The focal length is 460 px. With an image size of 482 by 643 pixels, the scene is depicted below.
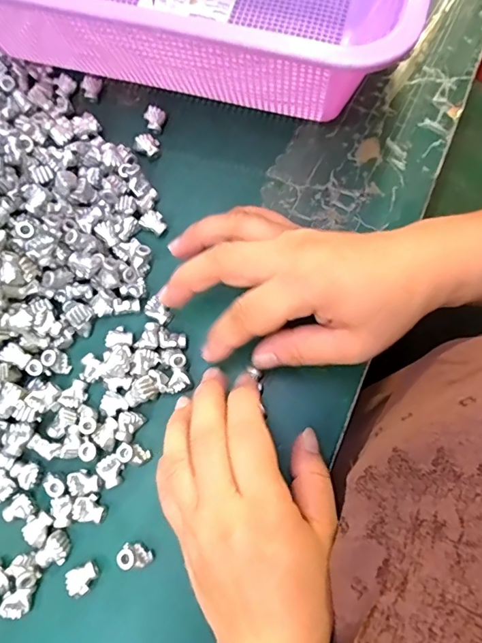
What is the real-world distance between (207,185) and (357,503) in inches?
8.69

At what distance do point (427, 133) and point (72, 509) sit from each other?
1.077 ft

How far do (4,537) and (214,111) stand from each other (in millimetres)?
305

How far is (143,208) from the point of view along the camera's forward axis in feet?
0.990

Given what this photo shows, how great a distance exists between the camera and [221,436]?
0.224 metres

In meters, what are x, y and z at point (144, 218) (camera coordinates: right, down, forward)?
(-0.063, -0.067, 0.300)

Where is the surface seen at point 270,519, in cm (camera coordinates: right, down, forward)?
(1.3, 8.9, 20.9)

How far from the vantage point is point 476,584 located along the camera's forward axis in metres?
0.148

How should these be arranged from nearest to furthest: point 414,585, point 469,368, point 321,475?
point 414,585 → point 469,368 → point 321,475

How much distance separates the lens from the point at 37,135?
0.305 metres

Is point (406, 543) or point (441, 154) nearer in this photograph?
point (406, 543)

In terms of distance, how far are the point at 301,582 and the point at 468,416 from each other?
10.7 centimetres

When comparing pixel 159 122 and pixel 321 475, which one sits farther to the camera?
pixel 159 122

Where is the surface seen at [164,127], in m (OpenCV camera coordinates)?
(-0.054, -0.136, 0.324)

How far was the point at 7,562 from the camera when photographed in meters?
0.259

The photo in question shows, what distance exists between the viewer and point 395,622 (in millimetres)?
166

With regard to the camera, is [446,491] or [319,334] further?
[319,334]

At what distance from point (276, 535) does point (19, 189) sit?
0.804 ft

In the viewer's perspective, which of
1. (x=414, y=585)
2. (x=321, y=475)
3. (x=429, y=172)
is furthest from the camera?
(x=429, y=172)

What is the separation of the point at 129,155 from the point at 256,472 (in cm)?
21.7

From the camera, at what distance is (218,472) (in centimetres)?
21.8

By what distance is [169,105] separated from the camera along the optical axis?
330 mm

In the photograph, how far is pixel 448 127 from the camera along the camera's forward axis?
317 millimetres
